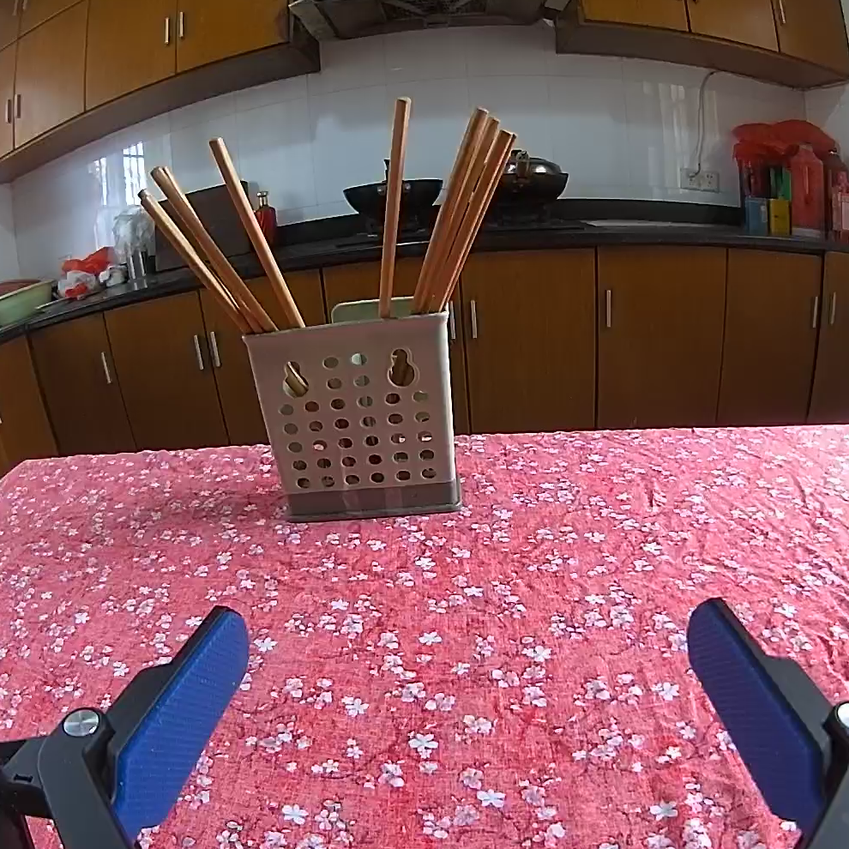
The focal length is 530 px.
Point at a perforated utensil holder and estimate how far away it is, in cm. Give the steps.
Pixel: (358, 396)
Edges: (267, 429), (451, 411)
Apparent size = √((451 - 267)² + (429 - 411)²) = 185 px
Real size ≈ 12.6 cm
Depth = focal length × real size / apparent size = 530 × 12.6 / 185 = 36.1 cm
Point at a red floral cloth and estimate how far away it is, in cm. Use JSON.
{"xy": [472, 779], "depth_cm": 18.7}
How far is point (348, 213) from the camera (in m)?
1.77
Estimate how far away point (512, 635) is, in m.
0.26
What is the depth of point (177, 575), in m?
0.32
